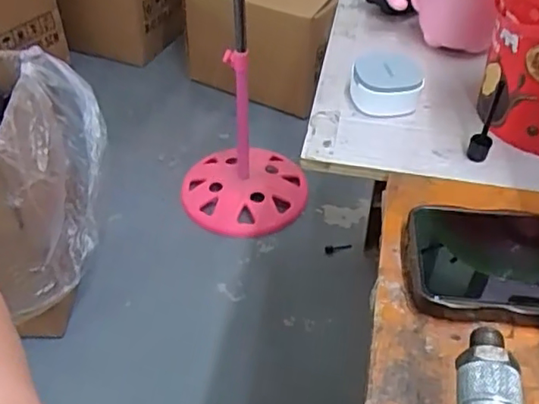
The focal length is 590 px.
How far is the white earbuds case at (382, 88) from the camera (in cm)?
48.4
